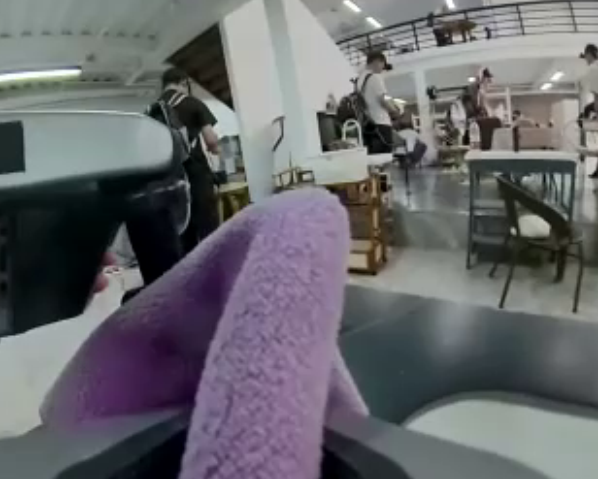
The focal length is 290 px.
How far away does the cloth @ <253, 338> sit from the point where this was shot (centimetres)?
6.7
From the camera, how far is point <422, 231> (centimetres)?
250.5
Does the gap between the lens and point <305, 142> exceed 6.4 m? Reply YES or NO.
NO.
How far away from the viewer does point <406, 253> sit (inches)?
95.8
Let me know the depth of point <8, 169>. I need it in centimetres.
6.6
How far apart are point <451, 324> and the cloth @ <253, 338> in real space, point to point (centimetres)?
21.1
